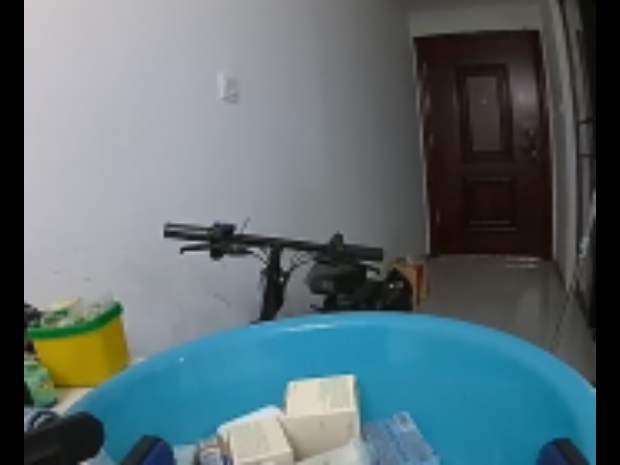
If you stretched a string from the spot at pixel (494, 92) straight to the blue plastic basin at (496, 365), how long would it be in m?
3.89
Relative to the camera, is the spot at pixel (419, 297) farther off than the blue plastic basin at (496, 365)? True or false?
true
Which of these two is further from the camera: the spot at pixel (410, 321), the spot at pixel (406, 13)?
spot at pixel (406, 13)
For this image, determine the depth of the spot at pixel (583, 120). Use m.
2.31
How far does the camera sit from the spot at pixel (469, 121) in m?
3.72
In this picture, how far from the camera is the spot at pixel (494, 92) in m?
3.57
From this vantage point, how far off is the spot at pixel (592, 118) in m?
2.02
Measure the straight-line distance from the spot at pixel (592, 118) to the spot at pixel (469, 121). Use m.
1.74
